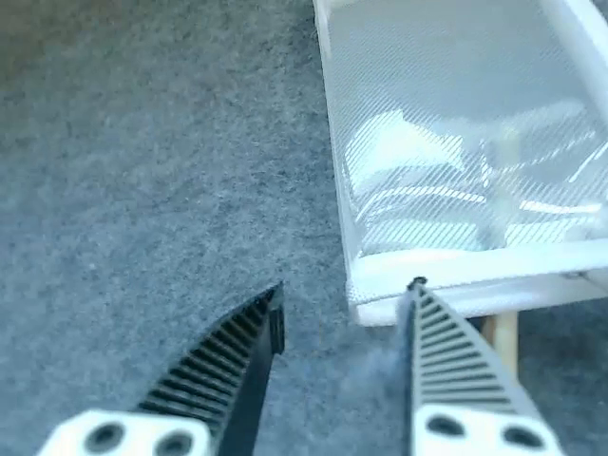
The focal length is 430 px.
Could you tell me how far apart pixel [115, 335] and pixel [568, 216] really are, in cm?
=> Roughly 22.6 cm in a straight line.
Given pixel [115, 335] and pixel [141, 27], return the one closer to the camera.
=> Pixel [115, 335] is closer.
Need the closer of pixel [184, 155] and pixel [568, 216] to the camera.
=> pixel [568, 216]
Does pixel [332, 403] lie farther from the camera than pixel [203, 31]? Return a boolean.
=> False
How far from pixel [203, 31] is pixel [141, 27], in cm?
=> The distance is about 6.6 cm.
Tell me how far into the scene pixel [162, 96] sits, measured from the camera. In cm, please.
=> Around 29.6 cm.
